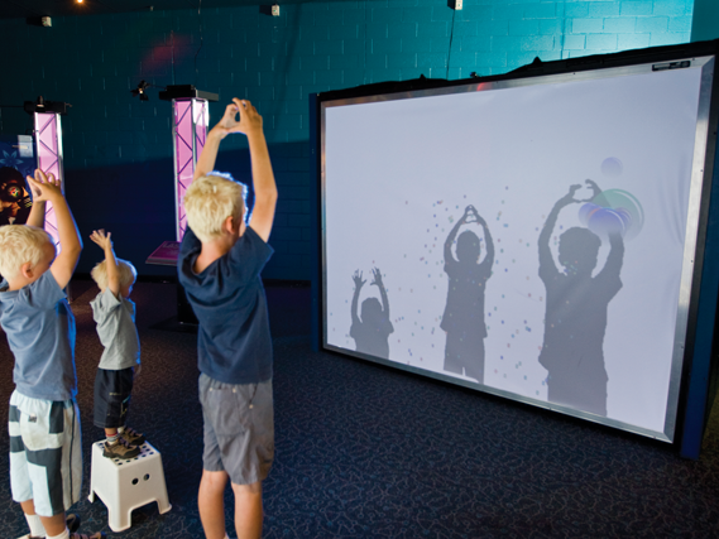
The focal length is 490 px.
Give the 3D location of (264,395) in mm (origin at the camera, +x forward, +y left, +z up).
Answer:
(1490, 288, -384)

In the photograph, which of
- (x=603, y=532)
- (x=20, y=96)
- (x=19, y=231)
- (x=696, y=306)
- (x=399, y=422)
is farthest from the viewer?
(x=20, y=96)

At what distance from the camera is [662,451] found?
2.58m

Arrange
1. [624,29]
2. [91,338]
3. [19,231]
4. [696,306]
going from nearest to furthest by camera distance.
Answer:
1. [19,231]
2. [696,306]
3. [91,338]
4. [624,29]

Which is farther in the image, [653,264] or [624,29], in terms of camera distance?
[624,29]

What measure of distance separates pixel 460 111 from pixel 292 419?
2.11m

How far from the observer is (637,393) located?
2.61 meters

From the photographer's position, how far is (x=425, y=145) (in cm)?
323

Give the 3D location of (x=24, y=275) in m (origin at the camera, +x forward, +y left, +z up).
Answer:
(1.53, 1.06, -0.02)

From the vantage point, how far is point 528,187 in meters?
2.84

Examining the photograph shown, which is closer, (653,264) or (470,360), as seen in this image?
(653,264)

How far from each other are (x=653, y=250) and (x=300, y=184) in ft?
15.0

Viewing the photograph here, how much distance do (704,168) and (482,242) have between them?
1.15 meters

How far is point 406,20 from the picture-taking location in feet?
19.2

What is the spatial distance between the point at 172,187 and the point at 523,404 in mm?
5367

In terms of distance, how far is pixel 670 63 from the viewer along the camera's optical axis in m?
2.35

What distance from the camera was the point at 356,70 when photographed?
238 inches

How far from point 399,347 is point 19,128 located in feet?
21.0

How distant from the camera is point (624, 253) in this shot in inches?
101

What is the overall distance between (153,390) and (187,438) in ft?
2.48

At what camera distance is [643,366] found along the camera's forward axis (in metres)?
2.58

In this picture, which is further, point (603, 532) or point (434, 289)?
point (434, 289)

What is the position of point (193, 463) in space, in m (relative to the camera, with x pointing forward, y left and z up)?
(2.39, 0.81, -0.95)
